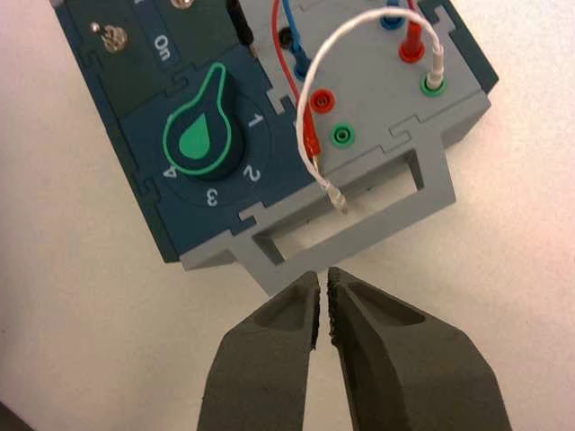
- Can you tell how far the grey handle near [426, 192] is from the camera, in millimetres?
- 205 mm
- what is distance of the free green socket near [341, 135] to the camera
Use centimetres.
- 21.7 cm
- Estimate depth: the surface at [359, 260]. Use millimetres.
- 296 mm
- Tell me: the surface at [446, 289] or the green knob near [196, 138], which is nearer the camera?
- the green knob near [196, 138]
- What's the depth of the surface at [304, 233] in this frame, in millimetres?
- 305 mm
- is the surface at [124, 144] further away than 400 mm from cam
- no
